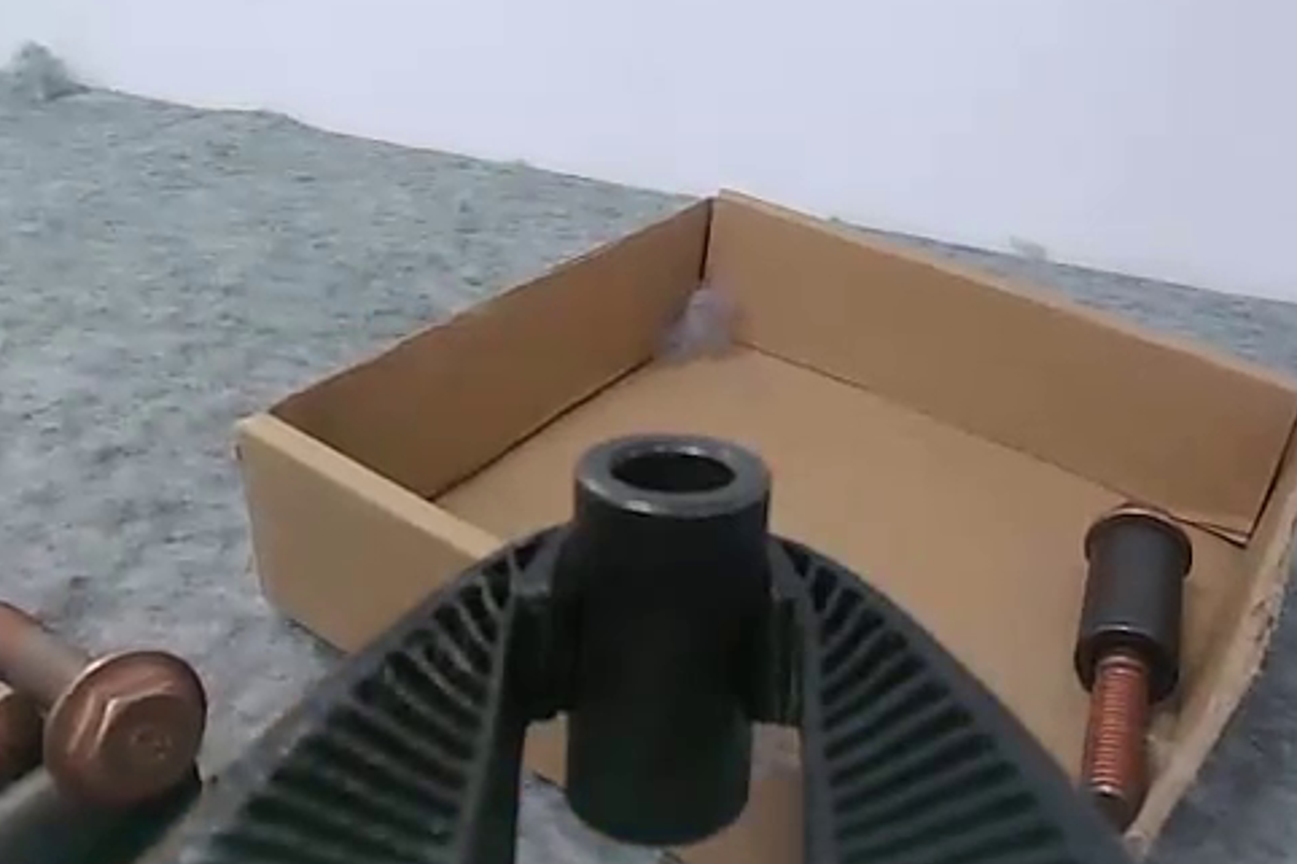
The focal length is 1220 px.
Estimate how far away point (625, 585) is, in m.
0.112
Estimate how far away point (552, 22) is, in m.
0.445
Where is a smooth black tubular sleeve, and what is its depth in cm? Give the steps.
Position in the image: (668, 660)
Edges: (577, 635), (763, 644)
Size in pixels = sqrt((763 - 577)^2 + (644 - 635)^2) = 186 px
True size: about 1.8 cm
Distance = focal length * true size / size in pixels = 1220 * 1.8 / 186 = 11.8 cm
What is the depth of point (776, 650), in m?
0.116
